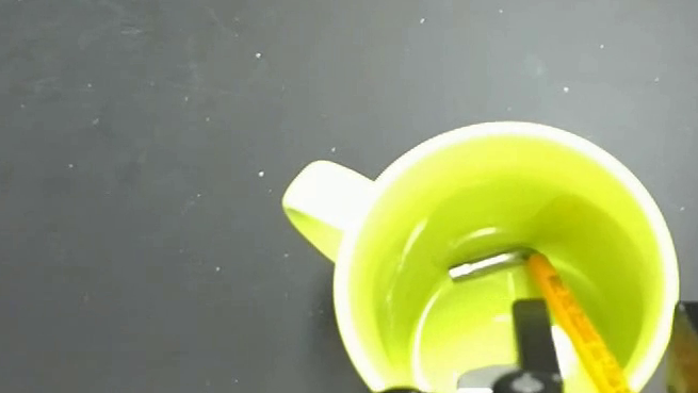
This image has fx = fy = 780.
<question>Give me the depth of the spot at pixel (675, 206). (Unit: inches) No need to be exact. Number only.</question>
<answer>11</answer>
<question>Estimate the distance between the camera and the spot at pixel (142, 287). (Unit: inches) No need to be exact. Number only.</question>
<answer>13</answer>
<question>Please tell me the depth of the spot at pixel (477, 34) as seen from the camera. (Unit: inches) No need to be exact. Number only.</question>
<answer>13</answer>
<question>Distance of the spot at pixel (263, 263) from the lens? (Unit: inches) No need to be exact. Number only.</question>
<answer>12</answer>
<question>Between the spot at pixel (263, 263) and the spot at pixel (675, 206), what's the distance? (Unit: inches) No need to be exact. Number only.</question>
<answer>6</answer>
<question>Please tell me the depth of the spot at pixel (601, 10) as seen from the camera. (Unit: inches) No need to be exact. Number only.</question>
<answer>13</answer>
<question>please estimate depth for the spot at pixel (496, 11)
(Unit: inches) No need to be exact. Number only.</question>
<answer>13</answer>
